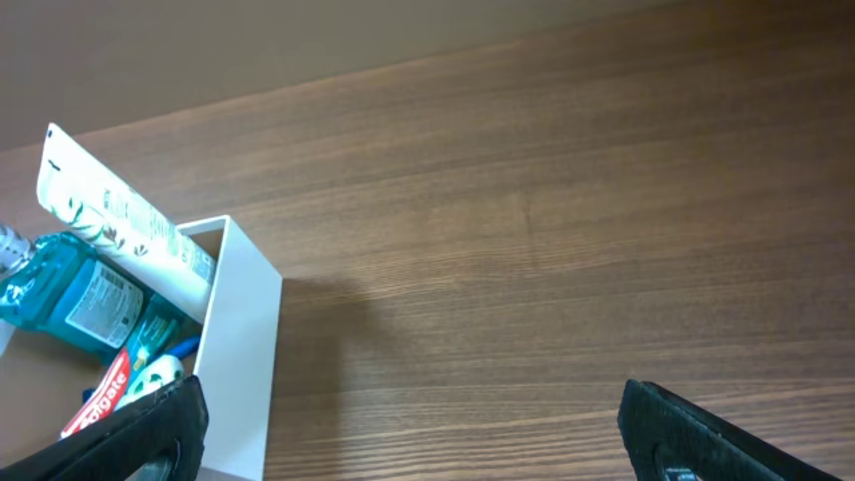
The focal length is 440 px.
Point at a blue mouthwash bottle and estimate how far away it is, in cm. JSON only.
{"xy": [70, 298], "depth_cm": 32.4}
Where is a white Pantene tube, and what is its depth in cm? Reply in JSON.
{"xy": [108, 214], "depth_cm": 27.3}
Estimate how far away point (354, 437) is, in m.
0.331
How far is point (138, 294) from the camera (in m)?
0.394
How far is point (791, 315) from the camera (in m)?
0.323
